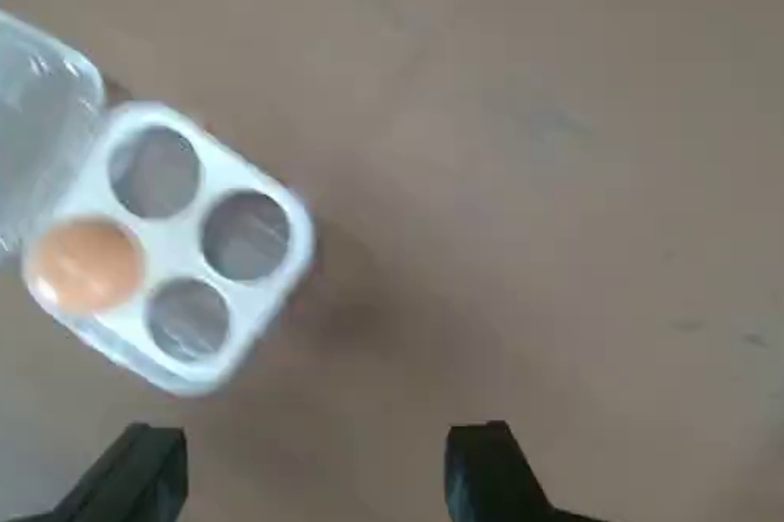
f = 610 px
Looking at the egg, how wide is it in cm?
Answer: roughly 4.2 centimeters
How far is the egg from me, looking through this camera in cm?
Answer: roughly 23.3 centimeters
